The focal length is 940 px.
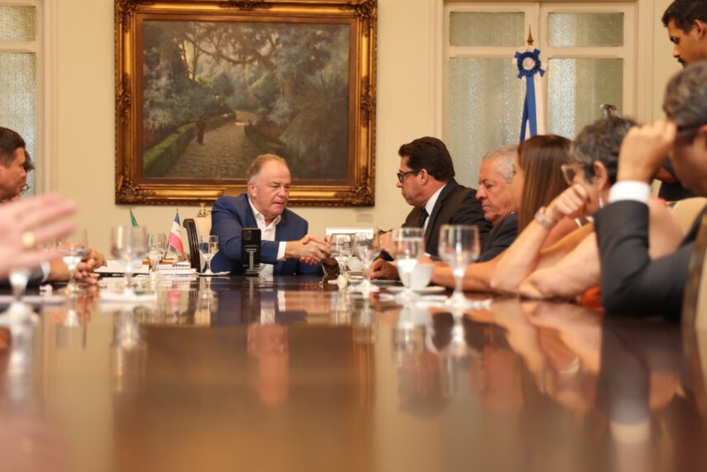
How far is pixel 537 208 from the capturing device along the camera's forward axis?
11.2 feet

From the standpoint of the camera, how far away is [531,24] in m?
7.88

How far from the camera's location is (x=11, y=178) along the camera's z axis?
4663 millimetres

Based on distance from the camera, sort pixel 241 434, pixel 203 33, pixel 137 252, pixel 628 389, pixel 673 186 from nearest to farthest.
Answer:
pixel 241 434 < pixel 628 389 < pixel 137 252 < pixel 673 186 < pixel 203 33

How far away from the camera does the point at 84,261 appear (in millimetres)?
3645

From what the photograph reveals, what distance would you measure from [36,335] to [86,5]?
6.49m

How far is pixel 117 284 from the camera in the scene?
11.2ft

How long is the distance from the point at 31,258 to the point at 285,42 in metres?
6.76

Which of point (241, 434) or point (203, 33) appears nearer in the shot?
point (241, 434)

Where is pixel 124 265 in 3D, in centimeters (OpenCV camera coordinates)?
(-64, 8, 259)

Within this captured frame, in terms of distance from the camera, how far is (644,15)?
7772 millimetres

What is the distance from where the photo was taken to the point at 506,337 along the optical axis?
5.30 ft

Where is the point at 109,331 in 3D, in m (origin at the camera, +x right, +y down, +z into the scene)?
(-0.44, 0.17, 1.69)

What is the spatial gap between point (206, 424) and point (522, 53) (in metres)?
6.68

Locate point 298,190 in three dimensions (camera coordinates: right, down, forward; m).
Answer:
(-0.45, -0.37, 7.68)

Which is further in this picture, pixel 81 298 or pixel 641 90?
pixel 641 90

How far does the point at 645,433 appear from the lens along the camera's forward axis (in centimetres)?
81

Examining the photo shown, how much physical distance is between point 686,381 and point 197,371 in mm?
590

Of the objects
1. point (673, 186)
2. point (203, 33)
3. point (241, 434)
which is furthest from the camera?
point (203, 33)

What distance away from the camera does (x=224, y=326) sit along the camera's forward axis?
1814 mm

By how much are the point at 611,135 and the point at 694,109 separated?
0.58m

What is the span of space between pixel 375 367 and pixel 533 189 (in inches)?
90.7

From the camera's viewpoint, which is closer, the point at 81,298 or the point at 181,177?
the point at 81,298
